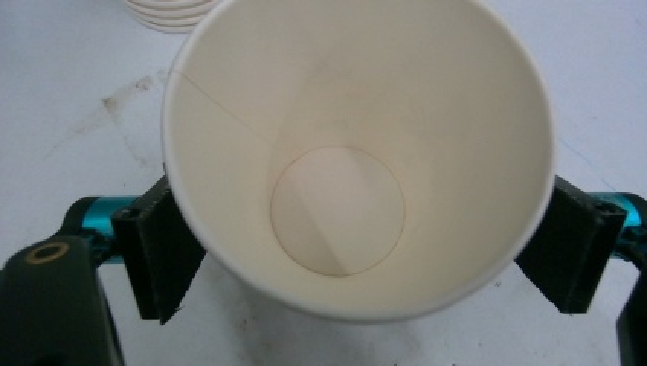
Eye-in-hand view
Operator: What depth would a depth sensor at the camera report for the point at <337, 263>?
Robot: About 11.0 cm
Operator: Work out which of the point at <540, 55> and the point at <606, 319> is closer to the camera.
Robot: The point at <606, 319>
Operator: Check which of the cup seen at <351, 153> and the point at <623, 22> is farther from the camera.
Robot: The point at <623, 22>
Operator: Order the point at <191, 327> and the point at <128, 69> by distance to the camera: which is closest?
Robot: The point at <191, 327>
Operator: Does the gap between the lens and the point at <615, 29> exceed 28 cm? (yes/no)
Robot: No
Operator: If I drew a straight line from the point at <191, 327> to the cup seen at <351, 153>, how long would it be?
Robot: About 8.5 cm
